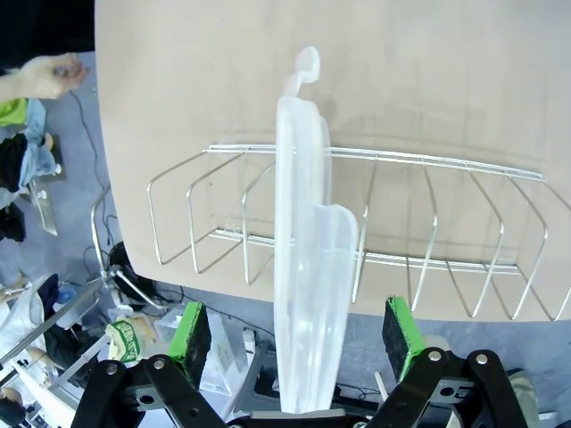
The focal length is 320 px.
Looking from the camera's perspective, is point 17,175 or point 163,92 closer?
point 163,92

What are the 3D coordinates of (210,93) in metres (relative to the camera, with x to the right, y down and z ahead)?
(-0.067, -0.111, 0.270)

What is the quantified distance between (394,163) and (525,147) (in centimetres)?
11.6

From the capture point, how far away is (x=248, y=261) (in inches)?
12.72

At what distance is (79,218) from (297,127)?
1.98 metres

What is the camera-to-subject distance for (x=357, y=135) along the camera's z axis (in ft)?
0.82

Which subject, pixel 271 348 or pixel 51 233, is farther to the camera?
pixel 51 233

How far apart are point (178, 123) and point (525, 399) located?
1707mm

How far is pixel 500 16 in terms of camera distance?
6.86 inches

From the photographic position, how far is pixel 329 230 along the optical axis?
0.11m

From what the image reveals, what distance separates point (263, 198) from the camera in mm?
294

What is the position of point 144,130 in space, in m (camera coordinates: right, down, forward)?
(-0.145, -0.089, 0.305)

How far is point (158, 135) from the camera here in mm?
303

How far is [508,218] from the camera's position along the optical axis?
0.23 metres

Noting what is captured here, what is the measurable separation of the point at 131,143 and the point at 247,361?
159.9 centimetres

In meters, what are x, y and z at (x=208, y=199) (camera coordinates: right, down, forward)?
(-0.076, -0.017, 0.314)

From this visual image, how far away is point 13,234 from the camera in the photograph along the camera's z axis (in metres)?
1.84

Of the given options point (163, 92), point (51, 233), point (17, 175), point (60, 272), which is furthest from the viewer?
point (60, 272)

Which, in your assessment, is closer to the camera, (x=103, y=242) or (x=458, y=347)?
(x=458, y=347)

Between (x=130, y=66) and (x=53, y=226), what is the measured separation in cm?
207.5

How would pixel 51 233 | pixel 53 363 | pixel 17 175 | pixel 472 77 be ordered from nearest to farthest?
pixel 472 77 < pixel 17 175 < pixel 53 363 < pixel 51 233

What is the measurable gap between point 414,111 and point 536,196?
0.436 feet

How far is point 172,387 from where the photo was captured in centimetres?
8.2
